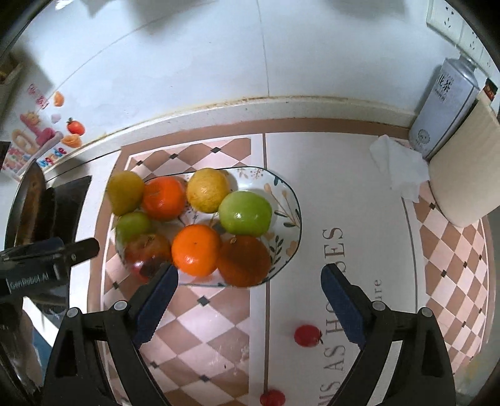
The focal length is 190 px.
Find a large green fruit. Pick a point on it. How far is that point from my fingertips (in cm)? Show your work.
Where the fingertips would meet: pixel (250, 265), depth ≈ 12.9 cm
Large green fruit: pixel (245, 213), depth ≈ 20.5 cm
Ahead = object depth − fingertip depth = 20.5 − 12.9 = 7.6 cm
Right of the fingertips ≈ -0.4 cm
Down from the fingertips ≈ -3.5 cm
Total distance = √(ahead² + right² + down²) = √(7.6² + (-0.4)² + (-3.5)²) = 8.4 cm
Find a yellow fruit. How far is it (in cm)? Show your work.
Position in the image: (207, 189)
Edge pixels: (194, 208), (220, 170)
Size in pixels = √((220 − 194)² + (208 − 170)²) = 46 px
True size ≈ 5.5 cm
Depth = focal length × true size / size in pixels = 190 × 5.5 / 46 = 22.7 cm
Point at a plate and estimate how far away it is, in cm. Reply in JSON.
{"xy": [282, 239], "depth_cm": 23.1}
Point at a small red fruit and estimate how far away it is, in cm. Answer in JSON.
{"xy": [308, 336], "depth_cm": 17.8}
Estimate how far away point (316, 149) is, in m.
0.29
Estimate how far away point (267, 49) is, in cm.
20.2
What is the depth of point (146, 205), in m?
0.23
